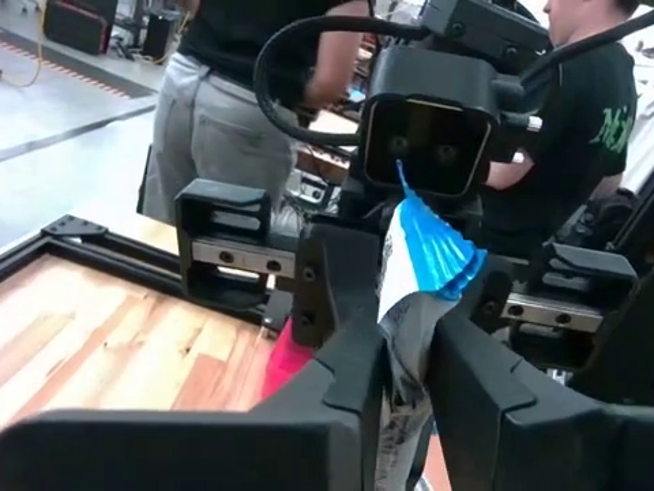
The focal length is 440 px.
The spot at 27,217 is farther from the camera than the spot at 431,93 by two hundred one centimetres.
Ranking the spot at 72,206 and the spot at 540,314 by depth, the farther comes out as the spot at 72,206.
The vector from the spot at 431,93 to the spot at 488,450 has a length of twelve centimetres.
Out of the spot at 488,450 and the spot at 433,105, closest to the camera is the spot at 488,450.
